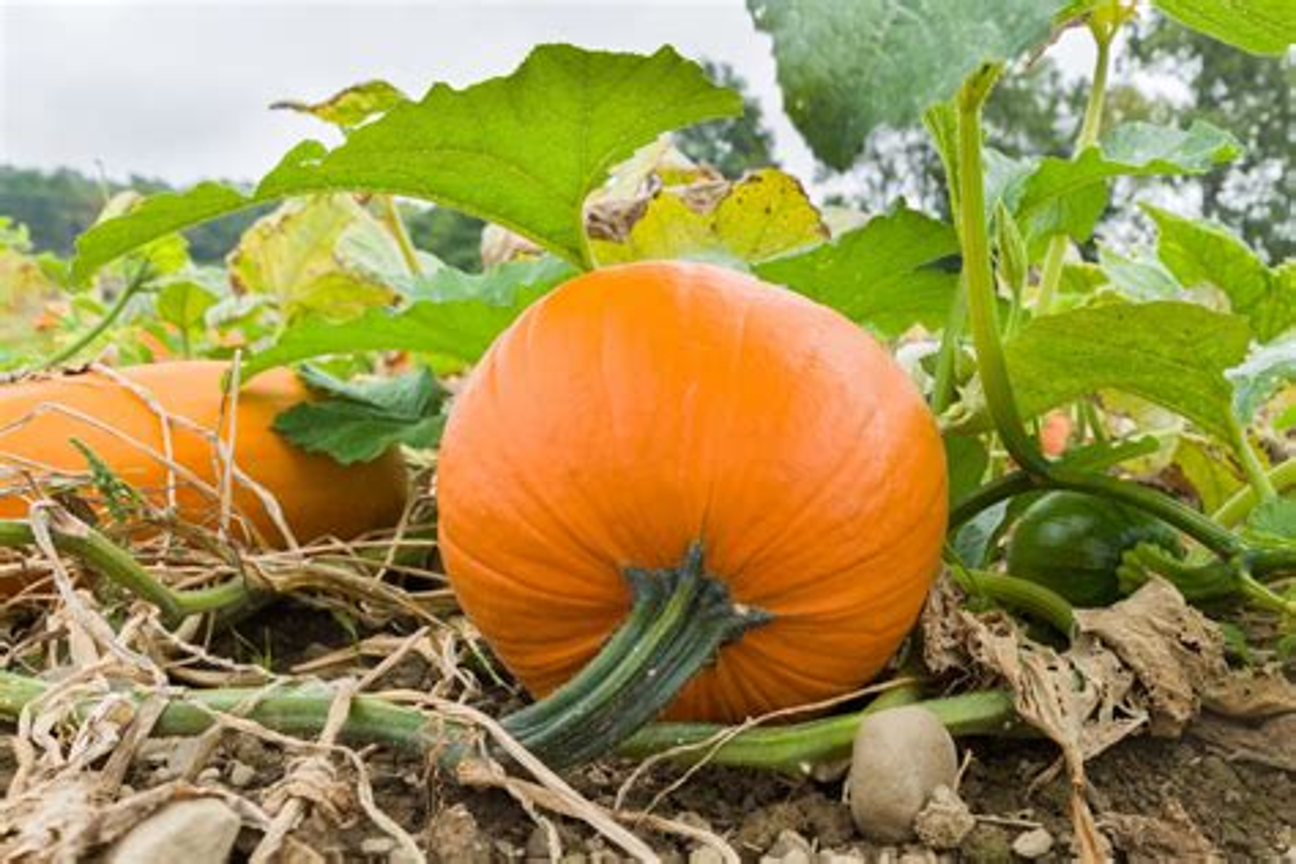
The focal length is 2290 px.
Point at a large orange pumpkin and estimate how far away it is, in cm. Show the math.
Position in the image: (690, 466)
Edge pixels: (444, 438), (941, 526)
Size in pixels = √((941 - 444)² + (526 - 438)²) = 505 px
Actual size ≈ 27.8 cm
Depth = focal length × actual size / size in pixels = 2290 × 27.8 / 505 = 126.1 cm
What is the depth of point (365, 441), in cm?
170.0
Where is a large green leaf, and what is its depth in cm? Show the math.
Position in the image: (474, 149)
Edge pixels: (80, 241), (736, 94)
Size in pixels = √((736 - 80)² + (241 - 94)²) = 672 px
Actual size ≈ 38.9 cm
Depth = focal length × actual size / size in pixels = 2290 × 38.9 / 672 = 132.6 cm
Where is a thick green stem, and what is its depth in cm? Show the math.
Position in the image: (985, 277)
Edge pixels: (969, 77), (1021, 466)
Size in pixels = √((1021 - 969)² + (466 - 77)²) = 392 px
Actual size ≈ 23.1 cm
Depth = focal length × actual size / size in pixels = 2290 × 23.1 / 392 = 134.9 cm
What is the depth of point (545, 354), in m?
1.278
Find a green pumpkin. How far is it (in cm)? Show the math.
Position in the image: (1081, 545)
Edge pixels: (1010, 553), (1177, 534)
Size in pixels = √((1177 - 1010)² + (553 - 534)²) = 168 px
Actual size ≈ 10.8 cm
Depth = focal length × actual size / size in pixels = 2290 × 10.8 / 168 = 147.2 cm
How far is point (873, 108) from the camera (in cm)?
104.2
